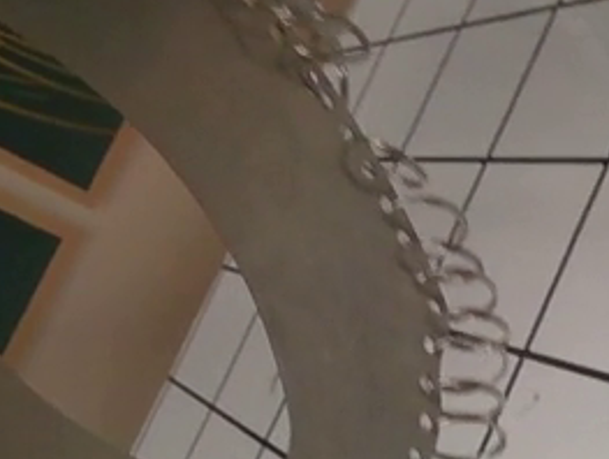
Range to the point at (x=499, y=89)? A rough figure will do. Tell me briefly.
Somewhere near 539 mm.
Estimate the distance from the camera to the point at (x=241, y=172). A rough figure will do. Tell me briefly.
Maybe 199 mm.
Give me the direct distance from the point at (x=128, y=221) to the point at (x=241, y=172). A rough figure will do. Tell me briefly.
Just about 614 mm.
Distance from camera to the point at (x=84, y=348): does it exceed 1000 mm?
no
Based on this photo, what's the distance between the point at (x=603, y=311) and the point at (x=364, y=307)? A rough figure will do. Tell me briefly.
About 213 mm, straight-line.
In terms of distance from the camera, by what margin does the point at (x=603, y=311) exceed the point at (x=364, y=307)? A rough figure will do. Tell me briefly.
178 mm, approximately.
How far away does the point at (x=429, y=191) sit from the point where this was shot? A rough figure will do. Tell me briefly.
Around 547 mm.
